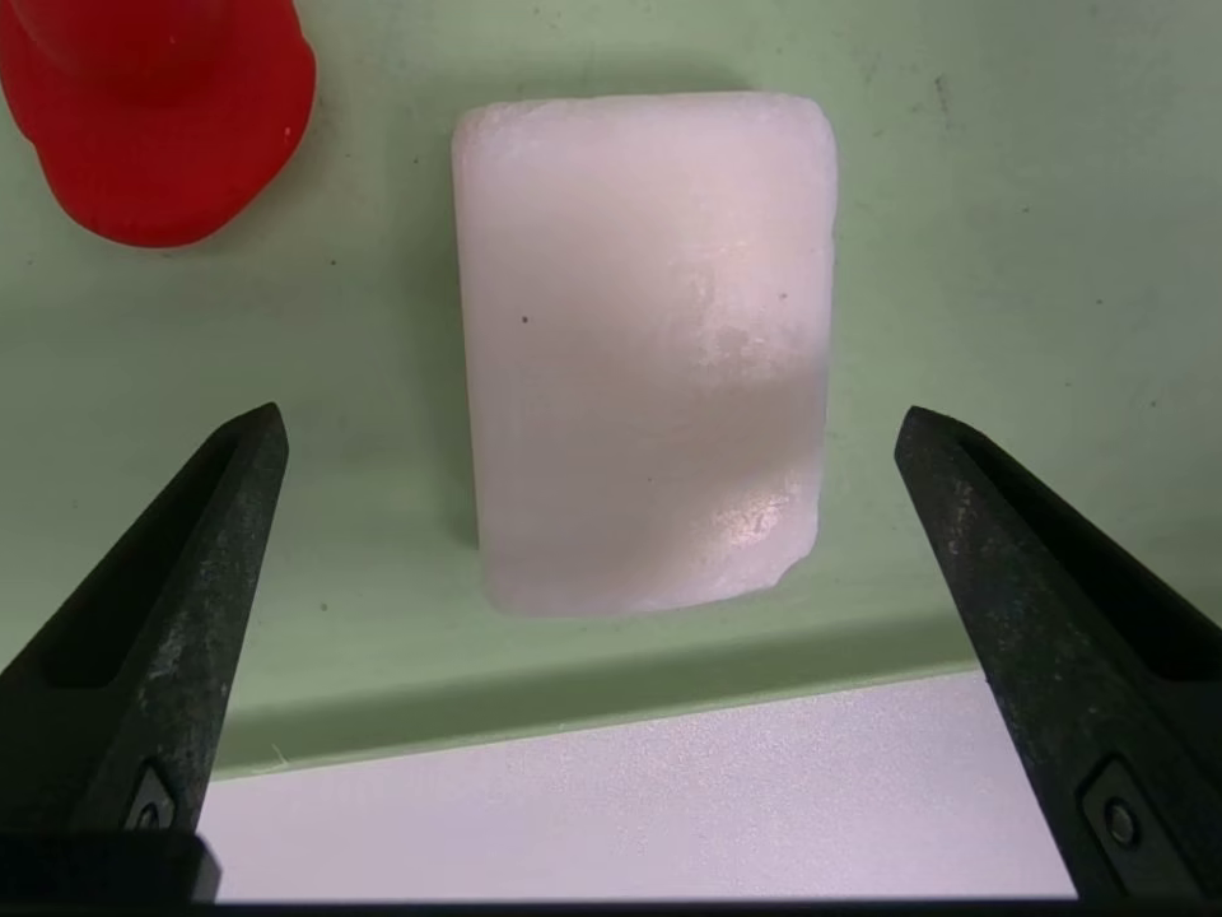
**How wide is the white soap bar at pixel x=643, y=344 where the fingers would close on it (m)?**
Approximately 0.059 m.

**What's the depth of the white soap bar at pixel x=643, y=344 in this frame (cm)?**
Approximately 12.9 cm.

